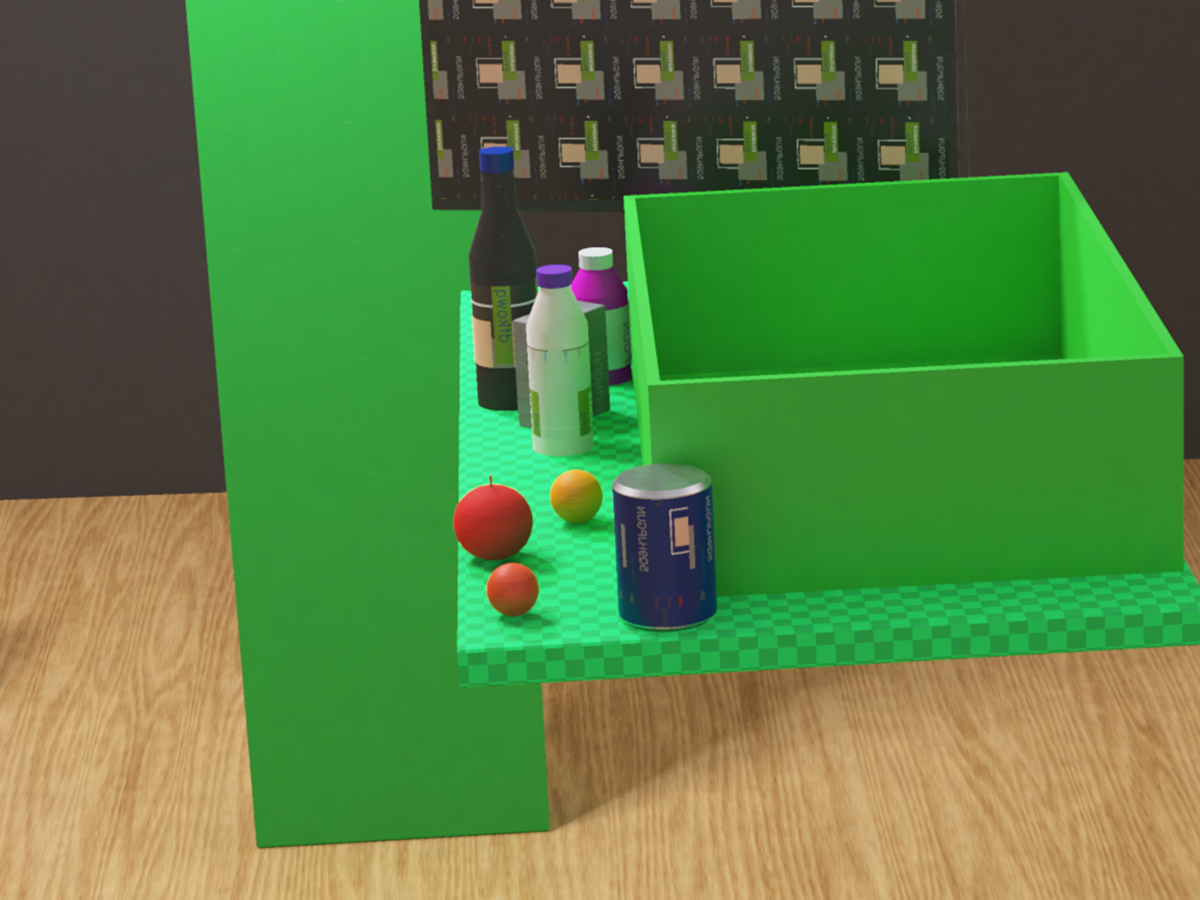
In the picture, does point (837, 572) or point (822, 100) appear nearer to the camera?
point (837, 572)

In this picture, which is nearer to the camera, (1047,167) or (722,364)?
(722,364)

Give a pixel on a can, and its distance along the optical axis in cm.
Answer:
[664, 547], 271.9 cm

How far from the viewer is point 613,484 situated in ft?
8.99

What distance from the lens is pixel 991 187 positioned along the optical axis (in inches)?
131.04

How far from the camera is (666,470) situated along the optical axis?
108.52 inches

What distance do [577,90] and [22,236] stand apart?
2.51 metres

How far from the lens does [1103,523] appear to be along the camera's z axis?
280.1 cm

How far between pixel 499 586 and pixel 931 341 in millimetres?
735

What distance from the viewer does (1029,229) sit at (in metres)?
3.34

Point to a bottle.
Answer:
[499, 280]

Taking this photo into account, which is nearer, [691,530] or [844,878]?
[691,530]

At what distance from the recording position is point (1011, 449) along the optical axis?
278.2cm

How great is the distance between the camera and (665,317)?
335.8 centimetres

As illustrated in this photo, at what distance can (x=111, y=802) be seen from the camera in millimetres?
4721

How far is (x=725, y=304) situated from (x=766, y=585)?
0.59 m

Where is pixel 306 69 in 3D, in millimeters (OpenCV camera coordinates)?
(-338, -438, 4265)

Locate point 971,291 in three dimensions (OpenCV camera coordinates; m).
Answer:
(0.337, -0.144, 3.357)

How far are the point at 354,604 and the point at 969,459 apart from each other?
178.3 centimetres
